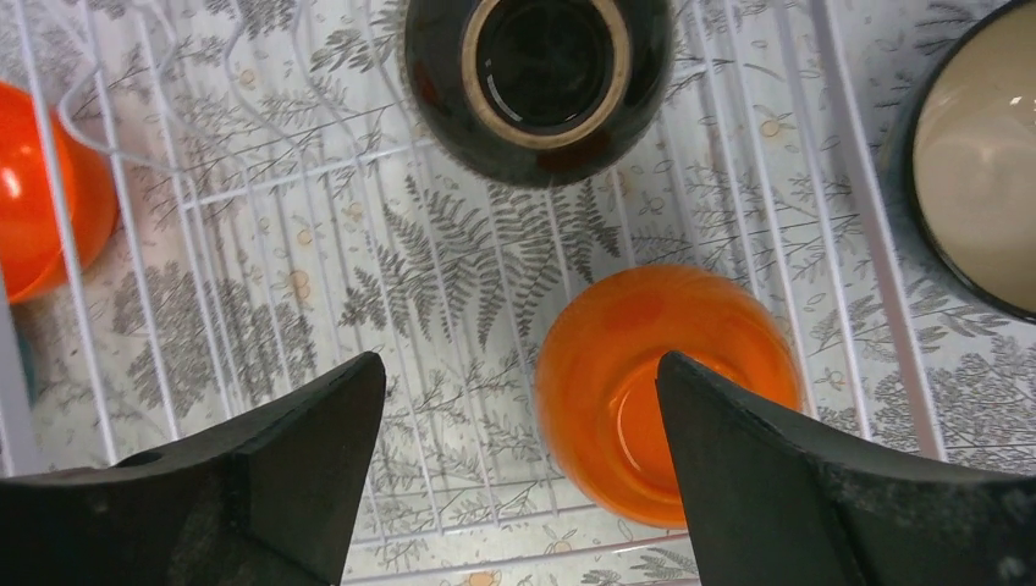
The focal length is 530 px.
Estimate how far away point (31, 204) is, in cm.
28.4
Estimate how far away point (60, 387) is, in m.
0.319
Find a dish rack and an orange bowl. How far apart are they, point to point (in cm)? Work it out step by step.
Dish rack: pixel (310, 247), depth ≈ 29.3 cm
Orange bowl: pixel (663, 308), depth ≈ 20.4 cm
Offset in the image plane ≈ 17.5 cm
Depth offset = 29.3 − 20.4 = 8.9 cm
Distance = √(offset in the image plane² + depth offset²) = √(17.5² + 8.9²) = 19.6 cm
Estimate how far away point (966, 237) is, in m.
0.238
